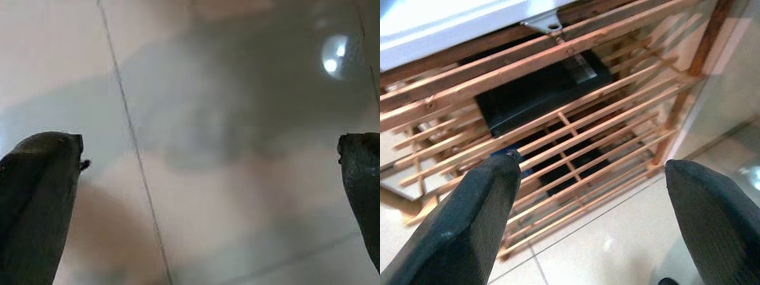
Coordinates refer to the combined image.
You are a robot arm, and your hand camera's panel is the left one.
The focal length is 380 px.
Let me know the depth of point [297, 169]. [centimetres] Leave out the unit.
81.0

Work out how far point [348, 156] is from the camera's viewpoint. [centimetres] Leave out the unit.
9.7

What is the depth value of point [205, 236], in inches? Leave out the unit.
28.5

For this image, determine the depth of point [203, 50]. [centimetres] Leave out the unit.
72.0

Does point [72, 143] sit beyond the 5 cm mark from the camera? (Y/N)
Y

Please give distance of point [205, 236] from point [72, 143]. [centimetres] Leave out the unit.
66.0

